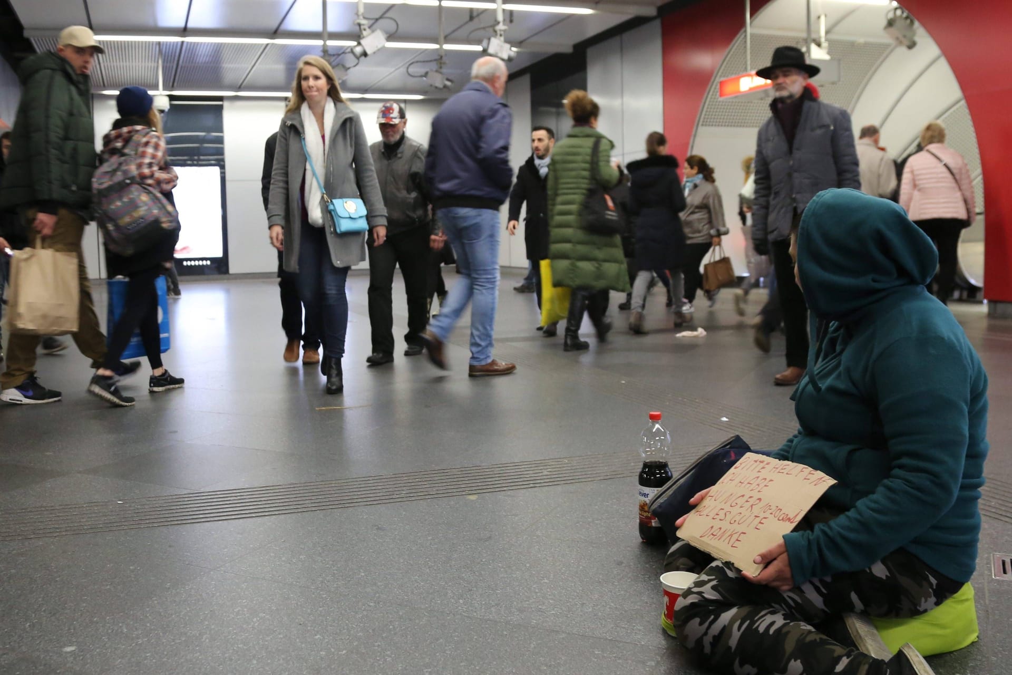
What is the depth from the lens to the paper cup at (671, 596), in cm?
233.0
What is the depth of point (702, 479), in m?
2.689
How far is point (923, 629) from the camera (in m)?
2.158
